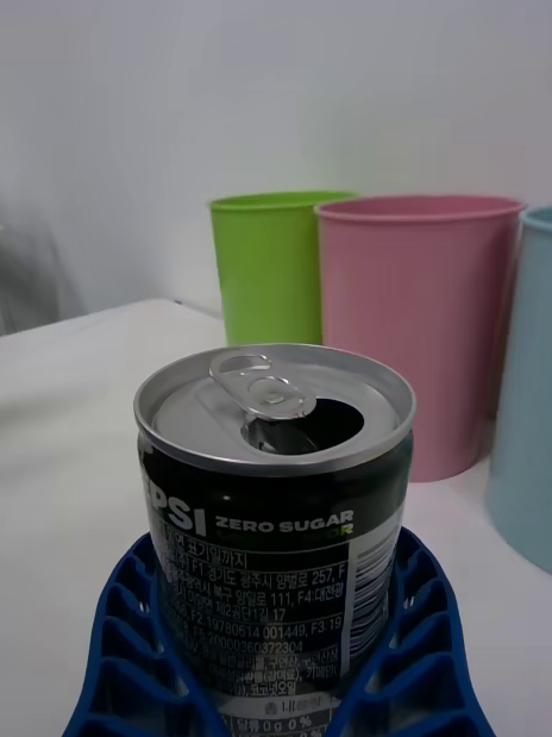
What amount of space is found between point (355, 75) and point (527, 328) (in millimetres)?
348

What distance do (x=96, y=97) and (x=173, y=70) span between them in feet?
0.967

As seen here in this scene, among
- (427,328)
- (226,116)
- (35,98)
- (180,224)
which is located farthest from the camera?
(35,98)

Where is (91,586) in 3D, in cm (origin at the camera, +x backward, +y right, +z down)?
(-32.1, -12.9, 15.2)

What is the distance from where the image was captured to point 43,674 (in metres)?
0.265

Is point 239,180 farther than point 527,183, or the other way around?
point 239,180

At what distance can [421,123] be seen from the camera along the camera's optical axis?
0.447 meters

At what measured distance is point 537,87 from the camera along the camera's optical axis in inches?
14.50

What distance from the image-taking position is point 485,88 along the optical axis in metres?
0.396

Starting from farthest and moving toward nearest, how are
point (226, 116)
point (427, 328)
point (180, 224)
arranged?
point (180, 224), point (226, 116), point (427, 328)

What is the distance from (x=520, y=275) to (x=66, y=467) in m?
0.423

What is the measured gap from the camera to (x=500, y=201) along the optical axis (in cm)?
39.3

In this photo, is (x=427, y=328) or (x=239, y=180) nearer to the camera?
(x=427, y=328)

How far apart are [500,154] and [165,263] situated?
65.8cm

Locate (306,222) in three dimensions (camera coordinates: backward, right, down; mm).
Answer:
(-429, 28, -133)

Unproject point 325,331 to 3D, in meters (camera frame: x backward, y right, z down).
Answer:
(-0.415, 0.043, -0.032)

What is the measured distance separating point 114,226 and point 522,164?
871 millimetres

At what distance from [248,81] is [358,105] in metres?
0.186

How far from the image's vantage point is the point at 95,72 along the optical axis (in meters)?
0.883

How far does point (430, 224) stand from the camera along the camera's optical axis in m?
0.308

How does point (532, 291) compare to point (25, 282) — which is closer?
point (532, 291)

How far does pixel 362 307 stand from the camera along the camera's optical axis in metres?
0.358

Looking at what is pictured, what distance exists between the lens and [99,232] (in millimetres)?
1115
